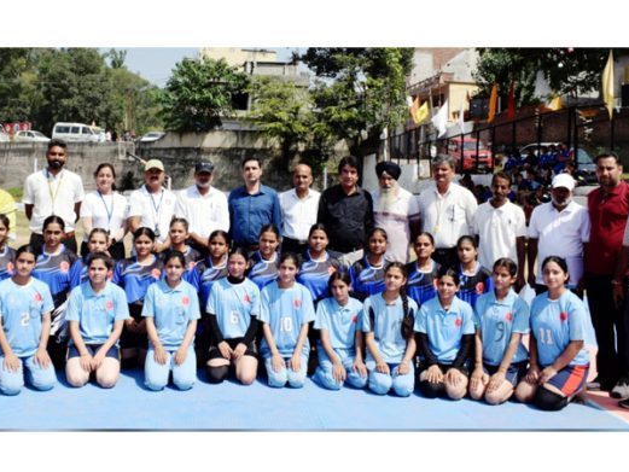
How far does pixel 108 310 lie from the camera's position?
19.1 ft

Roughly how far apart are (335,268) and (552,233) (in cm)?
180

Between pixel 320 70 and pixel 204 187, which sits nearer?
pixel 204 187

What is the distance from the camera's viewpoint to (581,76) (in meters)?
16.3

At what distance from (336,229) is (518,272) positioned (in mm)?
1621

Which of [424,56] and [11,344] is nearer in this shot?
[11,344]

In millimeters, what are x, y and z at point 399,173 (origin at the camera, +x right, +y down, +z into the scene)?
(735, -547, 6331)

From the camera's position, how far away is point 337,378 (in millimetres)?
5694

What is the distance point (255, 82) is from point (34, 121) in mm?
18014

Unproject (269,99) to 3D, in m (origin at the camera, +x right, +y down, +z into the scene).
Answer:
(-1.30, -3.96, 20.95)

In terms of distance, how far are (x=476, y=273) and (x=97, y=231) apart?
3.18 m

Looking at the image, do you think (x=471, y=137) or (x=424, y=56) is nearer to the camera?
(x=471, y=137)

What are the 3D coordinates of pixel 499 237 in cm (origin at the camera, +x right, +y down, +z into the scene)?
(158, 1, 627)

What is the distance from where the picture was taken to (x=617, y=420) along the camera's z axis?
523 centimetres

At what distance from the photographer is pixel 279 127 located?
2104 cm

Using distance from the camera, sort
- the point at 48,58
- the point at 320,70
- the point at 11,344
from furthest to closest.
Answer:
1. the point at 48,58
2. the point at 320,70
3. the point at 11,344

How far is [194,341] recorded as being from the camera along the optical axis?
246 inches

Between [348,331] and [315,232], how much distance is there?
0.87 metres

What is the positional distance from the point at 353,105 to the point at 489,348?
675 inches

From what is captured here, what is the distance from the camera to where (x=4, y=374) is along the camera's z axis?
543 centimetres

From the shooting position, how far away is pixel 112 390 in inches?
221

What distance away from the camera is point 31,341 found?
18.6ft

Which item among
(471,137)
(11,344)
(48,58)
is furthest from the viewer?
(48,58)
